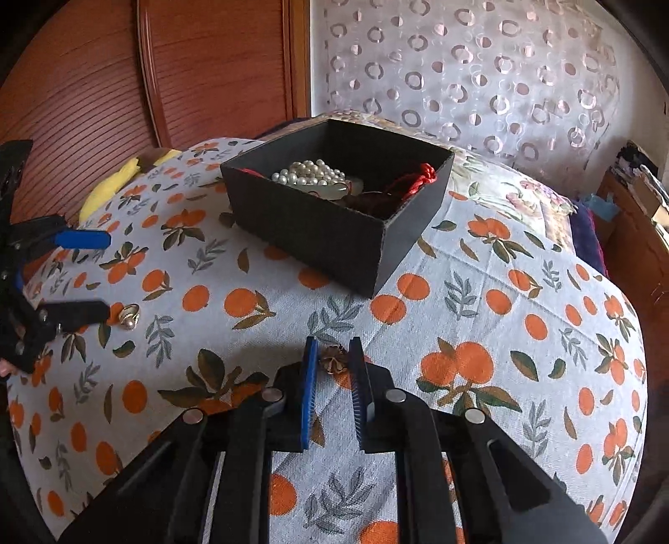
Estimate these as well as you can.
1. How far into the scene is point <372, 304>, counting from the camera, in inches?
5.9 inches
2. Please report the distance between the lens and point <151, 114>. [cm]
54.6 centimetres
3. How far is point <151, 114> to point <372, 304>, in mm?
922 millimetres
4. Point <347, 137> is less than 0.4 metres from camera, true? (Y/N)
Y
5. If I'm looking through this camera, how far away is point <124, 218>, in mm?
222 millimetres
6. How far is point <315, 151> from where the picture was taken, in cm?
22.1 centimetres
